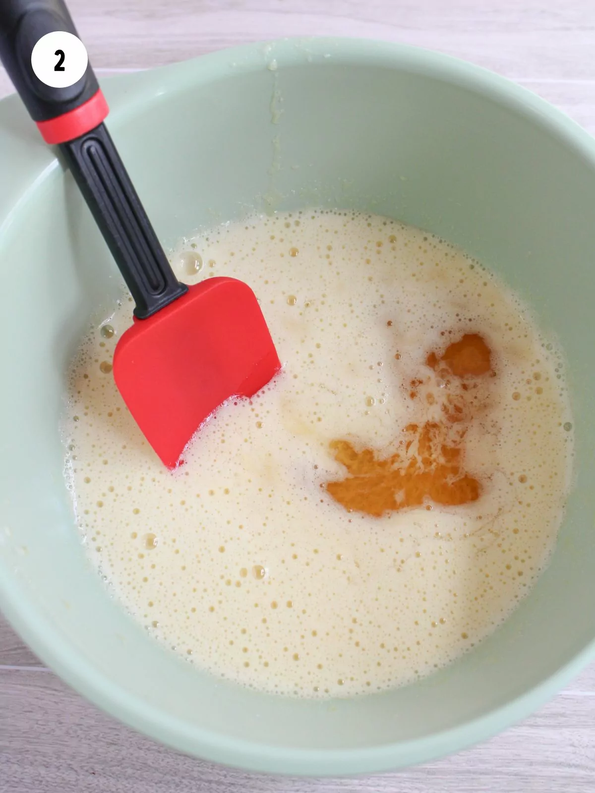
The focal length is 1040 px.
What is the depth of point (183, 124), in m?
0.38
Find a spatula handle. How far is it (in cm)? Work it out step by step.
Location: (121, 220)
Opposite edges: (82, 135), (162, 306)
Size in pixels = √((162 − 82)² + (306 − 135)²) = 189 px
Real size ≈ 6.5 cm
Distance = focal length × real size / size in pixels = 1040 × 6.5 / 189 = 35.8 cm
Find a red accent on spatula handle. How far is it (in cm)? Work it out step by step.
Location: (75, 121)
Opposite edges: (43, 137), (106, 104)
Size in pixels = √((106 − 43)² + (137 − 104)²) = 71 px
Real size ≈ 2.3 cm
Distance = focal length × real size / size in pixels = 1040 × 2.3 / 71 = 33.7 cm
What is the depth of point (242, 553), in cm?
39.4
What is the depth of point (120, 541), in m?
0.40
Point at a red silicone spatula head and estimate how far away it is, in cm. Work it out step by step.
Location: (193, 362)
Opposite edges: (137, 424), (253, 293)
Size in pixels = √((253 − 137)² + (424 − 293)²) = 175 px
Real size ≈ 6.6 cm
Distance = focal length × real size / size in pixels = 1040 × 6.6 / 175 = 39.2 cm
